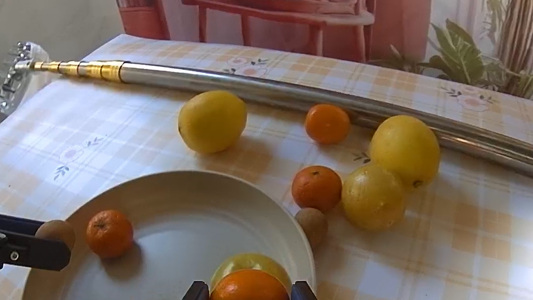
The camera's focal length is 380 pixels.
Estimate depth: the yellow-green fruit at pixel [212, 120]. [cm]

About 31.5 centimeters.

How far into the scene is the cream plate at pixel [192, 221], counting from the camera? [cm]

Roughly 28.4 centimeters from the viewpoint.

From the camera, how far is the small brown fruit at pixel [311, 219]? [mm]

About 253 millimeters from the camera.

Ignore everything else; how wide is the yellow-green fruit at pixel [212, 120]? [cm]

My estimate is 6.0 centimeters.

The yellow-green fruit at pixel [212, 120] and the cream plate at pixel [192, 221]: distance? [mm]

Straight line: 90 millimeters.

